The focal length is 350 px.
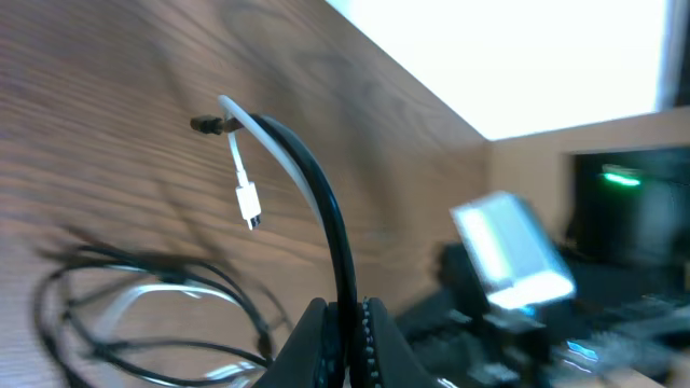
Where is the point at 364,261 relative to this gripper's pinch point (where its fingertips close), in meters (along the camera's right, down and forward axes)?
(0.026, 0.061, 0.405)

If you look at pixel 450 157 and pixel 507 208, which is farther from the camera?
pixel 450 157

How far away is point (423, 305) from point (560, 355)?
0.068m

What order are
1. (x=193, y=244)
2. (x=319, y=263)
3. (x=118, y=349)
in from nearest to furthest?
(x=118, y=349) < (x=193, y=244) < (x=319, y=263)

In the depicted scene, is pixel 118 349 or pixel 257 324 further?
pixel 257 324

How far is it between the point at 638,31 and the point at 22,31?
715 millimetres

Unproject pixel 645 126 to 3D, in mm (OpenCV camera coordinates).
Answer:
(645, -147, 750)

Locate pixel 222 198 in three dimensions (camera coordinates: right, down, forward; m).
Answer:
(-0.120, 0.004, 0.337)

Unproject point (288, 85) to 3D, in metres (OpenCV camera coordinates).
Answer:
(-0.069, -0.128, 0.411)

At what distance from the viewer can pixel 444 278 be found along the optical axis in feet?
0.606

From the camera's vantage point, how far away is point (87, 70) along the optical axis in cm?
25.8

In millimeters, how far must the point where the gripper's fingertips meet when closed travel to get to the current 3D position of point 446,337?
93

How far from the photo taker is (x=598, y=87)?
0.667 m

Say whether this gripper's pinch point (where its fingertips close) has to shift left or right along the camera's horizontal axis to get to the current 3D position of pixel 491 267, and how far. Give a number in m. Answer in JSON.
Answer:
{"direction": "right", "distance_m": 0.050}

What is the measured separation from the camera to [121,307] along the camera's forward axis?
10.42 inches

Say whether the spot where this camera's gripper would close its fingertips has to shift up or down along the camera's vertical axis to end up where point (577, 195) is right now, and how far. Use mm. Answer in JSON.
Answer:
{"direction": "up", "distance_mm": 33}

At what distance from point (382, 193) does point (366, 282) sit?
0.139m

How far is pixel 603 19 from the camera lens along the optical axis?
0.487m

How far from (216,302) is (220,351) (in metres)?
0.046

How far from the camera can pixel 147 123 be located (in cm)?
28.8

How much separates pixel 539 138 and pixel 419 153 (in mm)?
425

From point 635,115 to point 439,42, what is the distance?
1.759 feet

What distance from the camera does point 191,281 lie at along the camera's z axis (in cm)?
30.7

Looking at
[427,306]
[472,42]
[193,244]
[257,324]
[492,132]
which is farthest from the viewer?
[492,132]

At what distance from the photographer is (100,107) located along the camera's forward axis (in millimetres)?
263

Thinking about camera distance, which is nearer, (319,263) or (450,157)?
(319,263)

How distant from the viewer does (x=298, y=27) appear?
43.0cm
